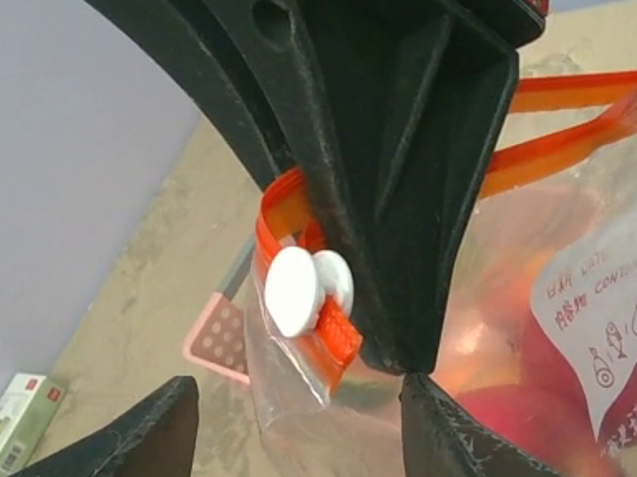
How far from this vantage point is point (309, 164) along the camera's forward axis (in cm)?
13.2

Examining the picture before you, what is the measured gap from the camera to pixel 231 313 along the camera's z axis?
55.8 cm

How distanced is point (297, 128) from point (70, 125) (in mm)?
737

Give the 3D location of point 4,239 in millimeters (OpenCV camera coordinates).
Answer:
(-348, 2, 719)

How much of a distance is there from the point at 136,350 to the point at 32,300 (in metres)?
0.15

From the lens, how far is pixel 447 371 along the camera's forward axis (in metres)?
0.18

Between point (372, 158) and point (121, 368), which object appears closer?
point (372, 158)

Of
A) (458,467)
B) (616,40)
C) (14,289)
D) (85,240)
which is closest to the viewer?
(458,467)

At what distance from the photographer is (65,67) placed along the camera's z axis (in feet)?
2.61

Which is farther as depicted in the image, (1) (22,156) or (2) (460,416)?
(1) (22,156)

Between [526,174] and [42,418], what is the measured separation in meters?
0.65

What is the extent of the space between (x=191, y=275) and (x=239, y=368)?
22.0 cm

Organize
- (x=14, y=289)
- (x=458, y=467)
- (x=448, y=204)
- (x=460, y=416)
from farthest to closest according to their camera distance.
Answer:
(x=14, y=289) → (x=448, y=204) → (x=460, y=416) → (x=458, y=467)

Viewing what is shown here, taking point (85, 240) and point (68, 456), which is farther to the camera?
point (85, 240)

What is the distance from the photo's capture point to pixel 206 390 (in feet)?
2.00

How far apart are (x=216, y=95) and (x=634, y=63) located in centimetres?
59.2

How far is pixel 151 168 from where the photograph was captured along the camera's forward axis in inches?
35.06

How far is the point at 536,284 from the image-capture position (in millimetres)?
193

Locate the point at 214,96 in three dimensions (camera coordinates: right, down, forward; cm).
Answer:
(-2.3, -3.1, 14.5)

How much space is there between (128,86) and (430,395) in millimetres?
816

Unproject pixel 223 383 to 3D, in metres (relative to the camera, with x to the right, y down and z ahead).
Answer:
(-0.090, 0.137, 0.604)

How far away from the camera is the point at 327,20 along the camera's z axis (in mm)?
138

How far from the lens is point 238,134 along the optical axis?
146mm
